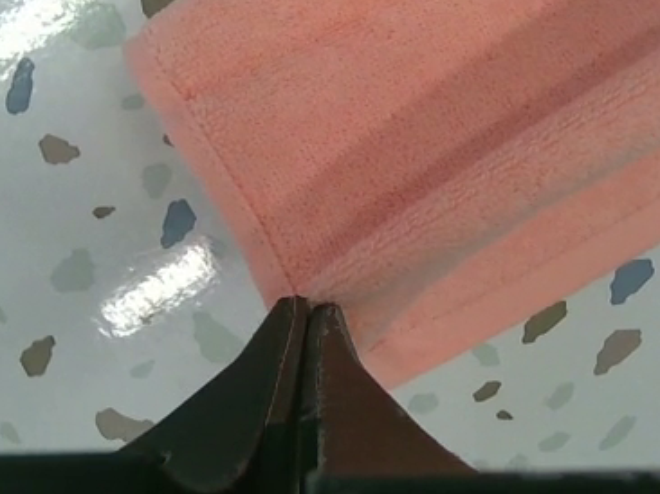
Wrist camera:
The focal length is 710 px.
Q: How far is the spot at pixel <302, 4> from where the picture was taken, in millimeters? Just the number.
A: 166
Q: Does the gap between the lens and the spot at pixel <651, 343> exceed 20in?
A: No
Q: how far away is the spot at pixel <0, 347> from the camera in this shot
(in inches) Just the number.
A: 8.7
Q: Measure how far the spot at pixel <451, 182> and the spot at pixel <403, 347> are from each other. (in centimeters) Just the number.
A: 7.3
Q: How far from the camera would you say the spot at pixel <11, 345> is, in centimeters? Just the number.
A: 22.1
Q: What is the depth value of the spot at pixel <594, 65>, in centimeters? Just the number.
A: 16.0
